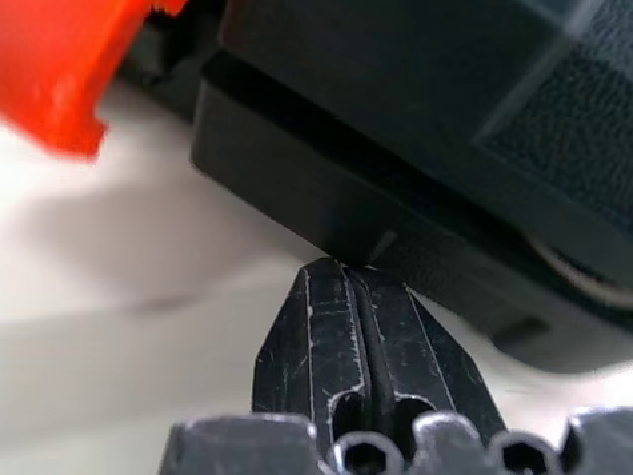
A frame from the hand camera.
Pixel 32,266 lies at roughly 91 mm from the camera.
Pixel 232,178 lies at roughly 89 mm from the camera.
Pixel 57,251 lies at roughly 93 mm from the camera.
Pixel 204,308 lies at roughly 92 mm from the camera.
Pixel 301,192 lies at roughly 82 mm from the camera.
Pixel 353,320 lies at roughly 69 mm from the camera.
